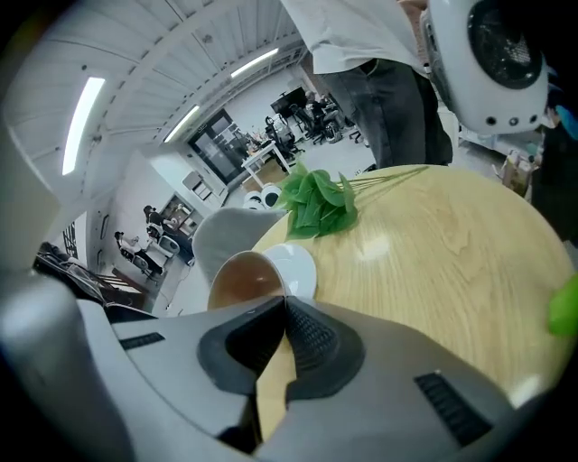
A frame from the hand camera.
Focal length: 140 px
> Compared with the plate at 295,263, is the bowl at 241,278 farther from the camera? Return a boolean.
false
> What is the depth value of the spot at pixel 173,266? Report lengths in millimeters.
about 2561 mm
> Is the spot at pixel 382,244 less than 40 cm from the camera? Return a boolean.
true
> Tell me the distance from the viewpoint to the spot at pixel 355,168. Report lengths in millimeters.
about 1611 mm
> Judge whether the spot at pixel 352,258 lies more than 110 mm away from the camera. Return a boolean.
true
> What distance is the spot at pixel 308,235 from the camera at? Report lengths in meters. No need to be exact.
about 0.23 m
